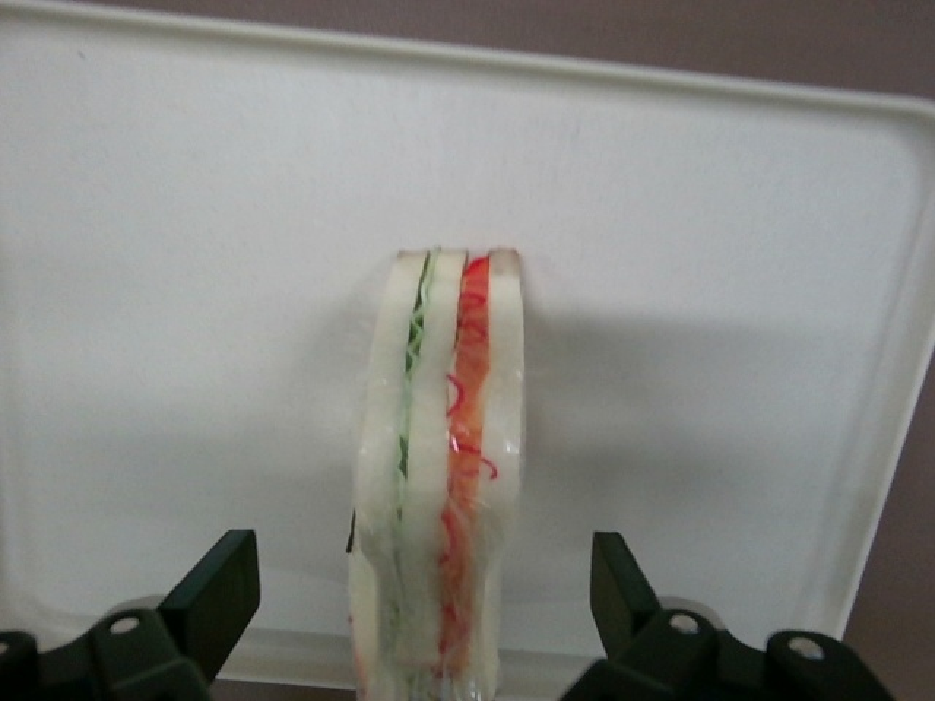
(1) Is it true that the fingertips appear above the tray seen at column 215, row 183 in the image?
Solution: No.
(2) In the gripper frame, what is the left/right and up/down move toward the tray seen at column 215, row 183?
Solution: It's 8.3 cm to the left and 10.8 cm up in the gripper's frame.
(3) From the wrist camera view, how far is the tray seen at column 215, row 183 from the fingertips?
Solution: Estimated at 15.2 cm.
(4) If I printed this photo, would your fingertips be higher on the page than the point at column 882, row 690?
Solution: Yes.
